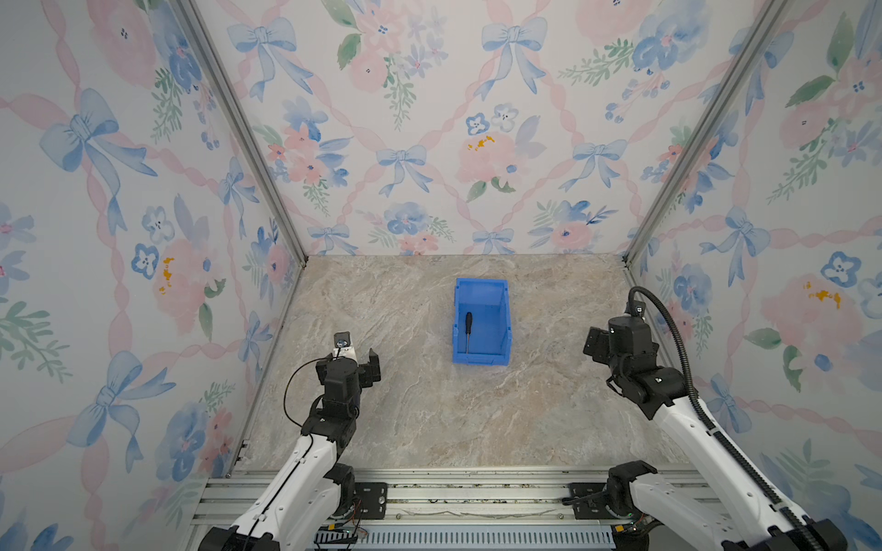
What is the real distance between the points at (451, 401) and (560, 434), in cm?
28.3
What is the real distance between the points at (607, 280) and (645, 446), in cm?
53.3
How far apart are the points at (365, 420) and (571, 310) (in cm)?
69.3
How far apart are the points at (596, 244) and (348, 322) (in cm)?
89.2
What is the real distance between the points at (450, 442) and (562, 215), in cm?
77.6
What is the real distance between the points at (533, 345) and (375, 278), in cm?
56.0
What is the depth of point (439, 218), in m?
1.141
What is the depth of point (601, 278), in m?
1.167
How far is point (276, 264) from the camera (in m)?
1.106
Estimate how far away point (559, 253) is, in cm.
125.5
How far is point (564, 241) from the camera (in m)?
1.217
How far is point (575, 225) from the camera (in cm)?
115.5
